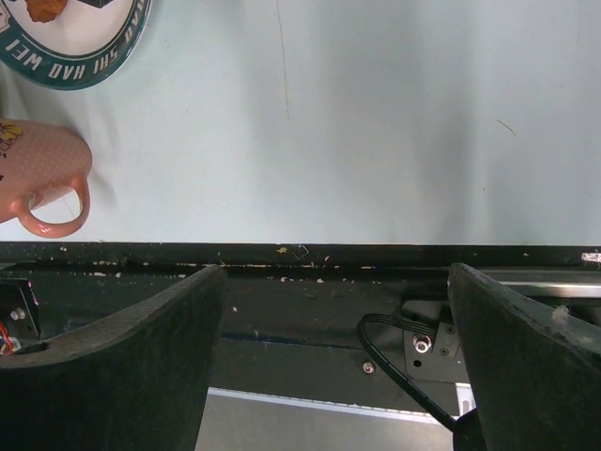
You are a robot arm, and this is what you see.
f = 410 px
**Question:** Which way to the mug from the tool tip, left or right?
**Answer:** left

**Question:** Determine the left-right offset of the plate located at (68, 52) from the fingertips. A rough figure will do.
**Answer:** 22 centimeters to the left

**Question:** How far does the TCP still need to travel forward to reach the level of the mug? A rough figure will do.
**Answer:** ~13 centimeters

